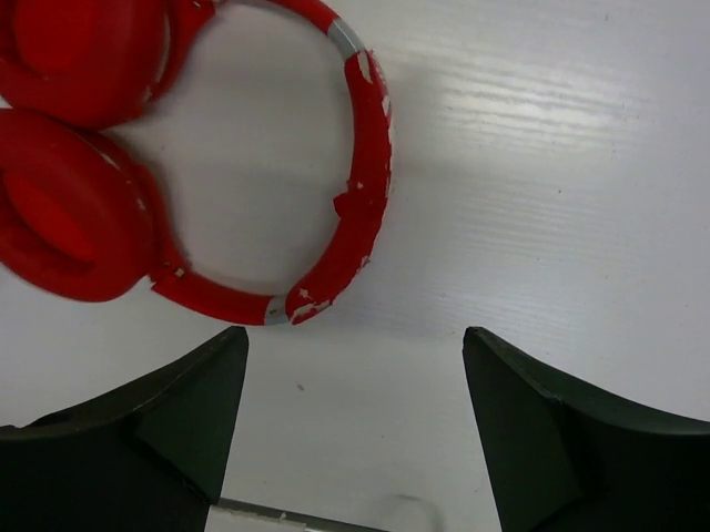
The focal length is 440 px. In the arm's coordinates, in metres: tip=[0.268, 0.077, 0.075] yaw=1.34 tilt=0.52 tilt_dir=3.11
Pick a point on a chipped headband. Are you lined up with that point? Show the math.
Chipped headband: pixel (366, 166)
Spot straight below the gripper: (376, 250)
Gap right in the picture ≈ -0.002 m
Gap up in the picture ≈ 0.049 m
Picture right, in the arm's axes = (cos(yaw), sin(yaw)) = (cos(1.34), sin(1.34)) = (0.229, 0.973)
Picture up, in the arm's axes = (-sin(yaw), cos(yaw)) = (-0.973, 0.229)
Move = gap right · picture right + gap up · picture up = -0.002 · (0.229, 0.973) + 0.049 · (-0.973, 0.229) = (-0.048, 0.009) m
Goal = tip + move = (0.268, 0.077) + (-0.048, 0.009) = (0.220, 0.086) m
Distance to move = √((-0.048)² + 0.009²) = 0.049 m
Lined up (within 0.02 m)? 0.049 ≥ 0.02, so no
